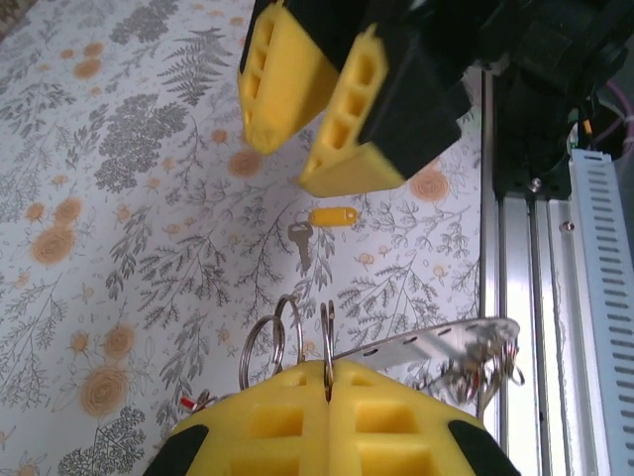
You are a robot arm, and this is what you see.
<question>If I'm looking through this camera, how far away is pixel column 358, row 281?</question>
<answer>36.0 cm</answer>
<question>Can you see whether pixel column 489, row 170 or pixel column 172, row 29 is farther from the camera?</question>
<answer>pixel column 172, row 29</answer>
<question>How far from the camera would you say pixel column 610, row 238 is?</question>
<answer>35.9 cm</answer>
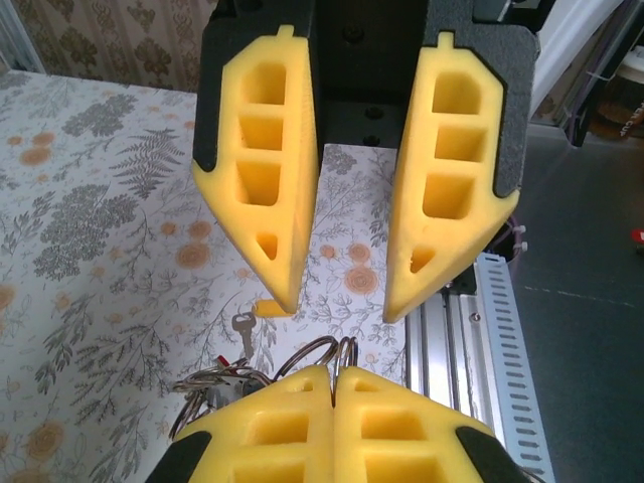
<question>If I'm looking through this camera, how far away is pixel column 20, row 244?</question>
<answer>46.1 cm</answer>
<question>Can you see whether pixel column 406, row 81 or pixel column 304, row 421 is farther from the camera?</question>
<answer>pixel column 406, row 81</answer>
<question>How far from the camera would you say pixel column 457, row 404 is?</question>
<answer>38.1 cm</answer>
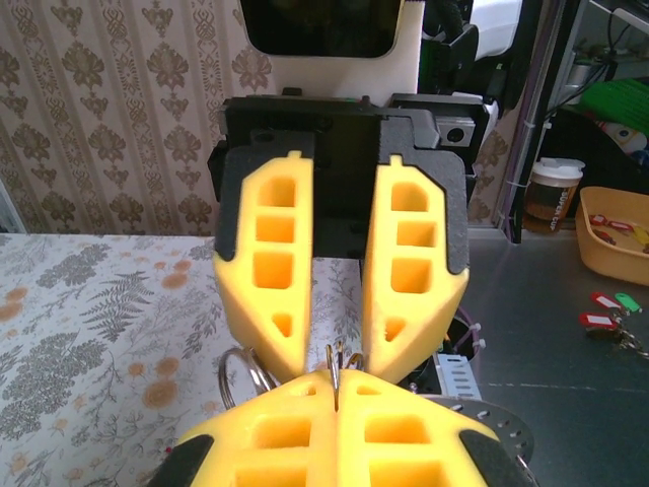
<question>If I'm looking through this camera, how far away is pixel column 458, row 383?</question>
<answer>49.4 cm</answer>
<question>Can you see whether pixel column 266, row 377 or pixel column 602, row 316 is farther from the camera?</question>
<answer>pixel column 602, row 316</answer>
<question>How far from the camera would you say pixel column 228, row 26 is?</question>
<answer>61.4 cm</answer>
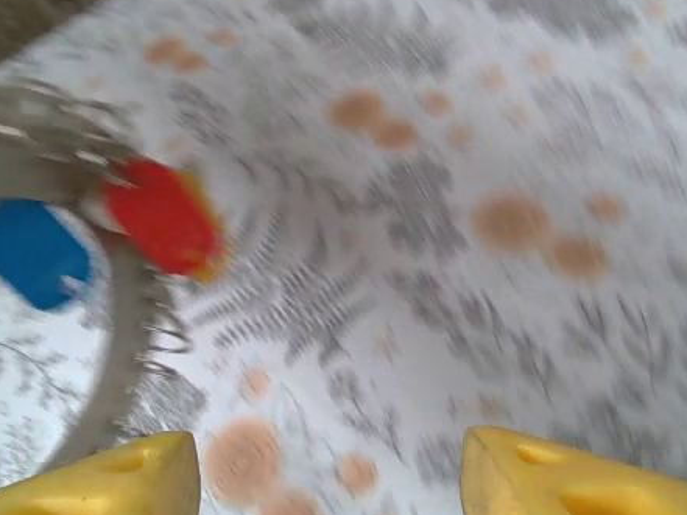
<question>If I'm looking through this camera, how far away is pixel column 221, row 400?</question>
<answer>32.7 cm</answer>
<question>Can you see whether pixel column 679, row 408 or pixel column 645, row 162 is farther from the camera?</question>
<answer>pixel column 645, row 162</answer>
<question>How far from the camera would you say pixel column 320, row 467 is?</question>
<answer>29.6 cm</answer>
